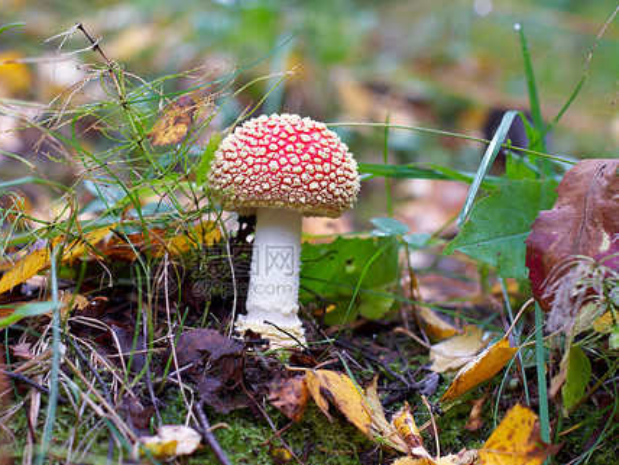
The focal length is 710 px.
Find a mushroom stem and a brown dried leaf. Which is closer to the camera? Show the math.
Mushroom stem: at (275, 278), depth ~ 32.2 cm
Brown dried leaf: at (355, 406), depth ~ 26.3 cm
Depths: 26.3 < 32.2
Closer to the camera: brown dried leaf
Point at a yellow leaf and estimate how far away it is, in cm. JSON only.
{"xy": [42, 262], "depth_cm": 28.5}
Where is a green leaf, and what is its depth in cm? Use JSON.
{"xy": [502, 226], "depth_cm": 28.2}
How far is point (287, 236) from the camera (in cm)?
32.5
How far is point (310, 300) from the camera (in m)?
0.352
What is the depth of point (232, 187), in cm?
30.2
